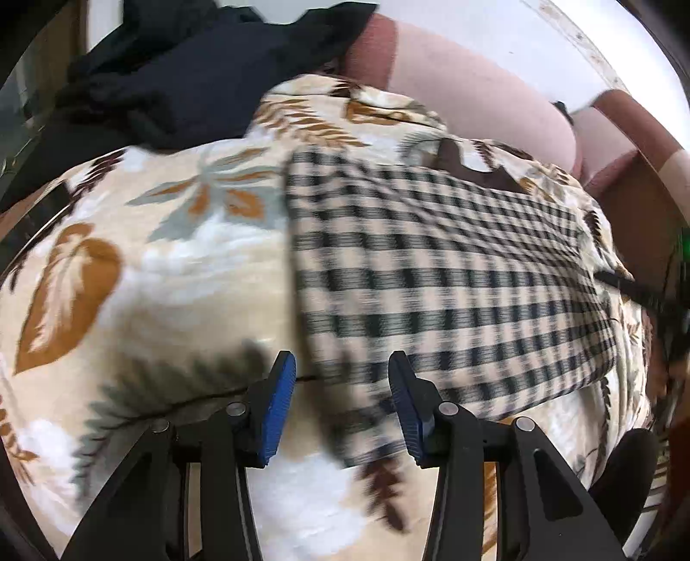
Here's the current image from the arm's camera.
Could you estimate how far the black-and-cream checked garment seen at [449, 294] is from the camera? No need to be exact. 18 centimetres
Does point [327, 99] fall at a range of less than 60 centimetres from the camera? yes
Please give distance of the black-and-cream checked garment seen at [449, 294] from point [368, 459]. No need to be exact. 13 centimetres
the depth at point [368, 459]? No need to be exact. 13 centimetres
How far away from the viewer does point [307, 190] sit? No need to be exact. 22 centimetres
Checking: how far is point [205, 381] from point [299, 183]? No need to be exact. 18 centimetres
